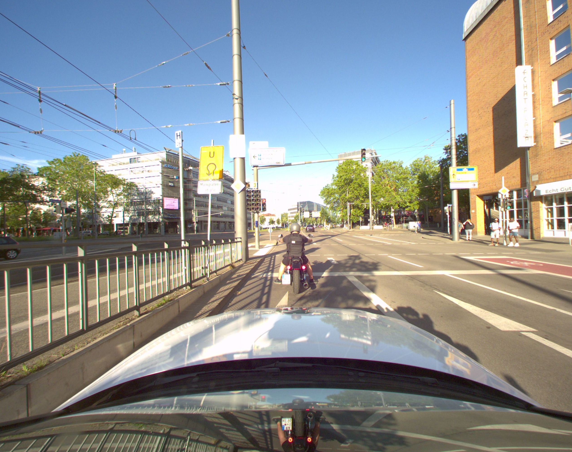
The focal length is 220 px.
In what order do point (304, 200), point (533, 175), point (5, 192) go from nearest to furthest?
point (533, 175), point (304, 200), point (5, 192)

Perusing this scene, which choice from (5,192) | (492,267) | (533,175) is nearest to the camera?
(492,267)

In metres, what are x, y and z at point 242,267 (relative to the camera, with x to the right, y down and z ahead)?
(-1.46, 1.40, 7.45)

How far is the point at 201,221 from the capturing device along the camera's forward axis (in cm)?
7883

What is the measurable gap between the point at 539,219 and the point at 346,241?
44.0 ft

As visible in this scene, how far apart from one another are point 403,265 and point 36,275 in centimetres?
886

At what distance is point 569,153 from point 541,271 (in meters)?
13.2

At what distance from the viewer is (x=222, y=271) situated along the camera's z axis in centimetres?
602

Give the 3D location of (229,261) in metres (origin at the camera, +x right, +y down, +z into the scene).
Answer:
(-1.79, 1.11, 7.04)

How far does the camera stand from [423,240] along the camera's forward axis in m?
19.0

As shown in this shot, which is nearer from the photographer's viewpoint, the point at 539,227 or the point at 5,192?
the point at 539,227

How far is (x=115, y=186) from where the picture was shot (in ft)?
168

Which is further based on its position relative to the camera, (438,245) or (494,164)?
(494,164)

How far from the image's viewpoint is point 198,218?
2984 inches

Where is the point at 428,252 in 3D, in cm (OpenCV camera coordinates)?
(766, 138, 1156)

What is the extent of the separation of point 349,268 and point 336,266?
1.57 feet

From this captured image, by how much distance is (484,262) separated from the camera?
8329mm

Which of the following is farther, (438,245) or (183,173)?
(438,245)

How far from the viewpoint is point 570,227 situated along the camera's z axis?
39.0ft

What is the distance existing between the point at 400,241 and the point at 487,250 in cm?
723

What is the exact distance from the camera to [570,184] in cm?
1304

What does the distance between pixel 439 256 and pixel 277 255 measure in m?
7.62

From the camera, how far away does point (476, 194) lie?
66.8 ft
